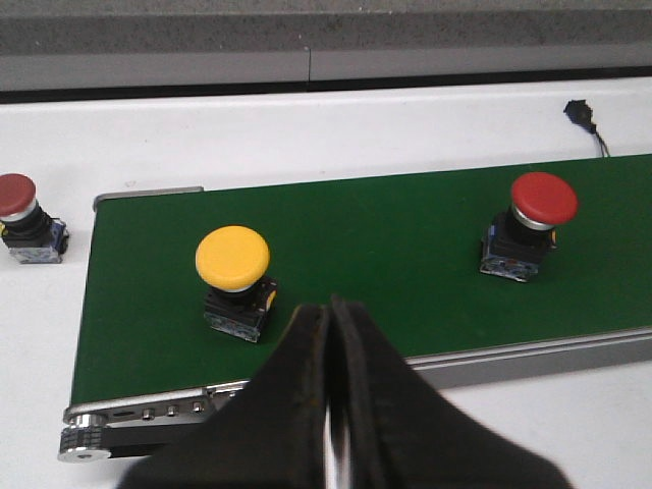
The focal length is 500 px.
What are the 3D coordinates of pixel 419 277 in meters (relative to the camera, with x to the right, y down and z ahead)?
(0.063, 0.038, 0.342)

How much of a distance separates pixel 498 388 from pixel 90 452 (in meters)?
0.273

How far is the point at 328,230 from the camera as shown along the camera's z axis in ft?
1.188

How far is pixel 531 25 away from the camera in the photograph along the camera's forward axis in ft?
1.662

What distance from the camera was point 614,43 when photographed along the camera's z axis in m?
0.544

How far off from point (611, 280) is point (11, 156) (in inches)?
20.45

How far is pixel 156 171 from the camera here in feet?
1.556

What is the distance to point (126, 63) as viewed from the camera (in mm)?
498

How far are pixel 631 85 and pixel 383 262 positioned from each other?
1.426ft

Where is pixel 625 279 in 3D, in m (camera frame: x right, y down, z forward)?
(0.206, 0.040, 0.348)

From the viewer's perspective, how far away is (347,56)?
52.1 cm

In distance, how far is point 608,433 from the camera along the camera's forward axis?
355mm

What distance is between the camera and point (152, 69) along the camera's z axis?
50.8 cm

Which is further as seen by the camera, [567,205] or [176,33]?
[176,33]

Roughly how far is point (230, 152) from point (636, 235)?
1.162 ft

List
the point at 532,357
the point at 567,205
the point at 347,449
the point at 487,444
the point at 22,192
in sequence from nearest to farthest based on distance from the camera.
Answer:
the point at 487,444, the point at 347,449, the point at 567,205, the point at 532,357, the point at 22,192

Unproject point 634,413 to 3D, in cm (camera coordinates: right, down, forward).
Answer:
(22.2, 13.8, 36.4)

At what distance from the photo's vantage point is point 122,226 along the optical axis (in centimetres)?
35.5

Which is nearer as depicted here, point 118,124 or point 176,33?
point 176,33

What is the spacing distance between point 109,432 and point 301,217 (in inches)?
7.09

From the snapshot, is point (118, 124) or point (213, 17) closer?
point (213, 17)

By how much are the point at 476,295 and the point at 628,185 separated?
17.0 cm

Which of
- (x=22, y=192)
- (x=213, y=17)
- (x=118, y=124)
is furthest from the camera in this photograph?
(x=118, y=124)
